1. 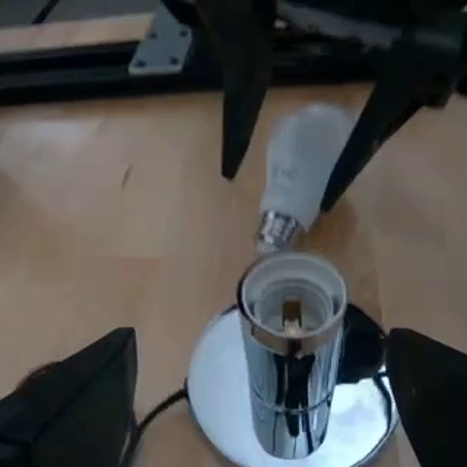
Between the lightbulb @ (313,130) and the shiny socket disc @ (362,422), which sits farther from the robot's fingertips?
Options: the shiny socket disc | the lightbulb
the lightbulb
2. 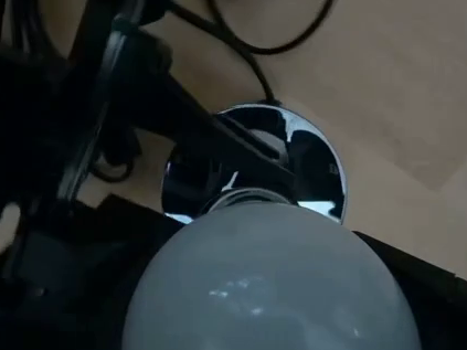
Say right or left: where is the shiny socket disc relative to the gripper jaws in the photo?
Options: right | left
right
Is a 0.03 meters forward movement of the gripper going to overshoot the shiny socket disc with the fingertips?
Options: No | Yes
No
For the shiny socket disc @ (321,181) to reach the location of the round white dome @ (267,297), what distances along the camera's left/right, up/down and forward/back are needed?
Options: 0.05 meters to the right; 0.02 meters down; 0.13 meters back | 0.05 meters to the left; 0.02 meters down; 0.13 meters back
0.05 meters to the left; 0.02 meters down; 0.13 meters back
